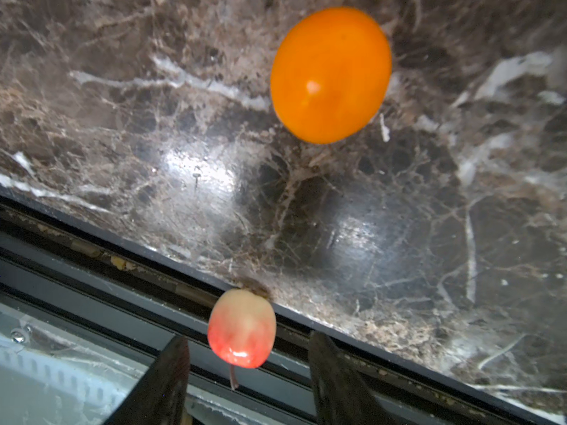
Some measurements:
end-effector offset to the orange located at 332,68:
right 2 centimetres, up 9 centimetres, forward 0 centimetres
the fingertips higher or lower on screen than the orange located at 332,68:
lower
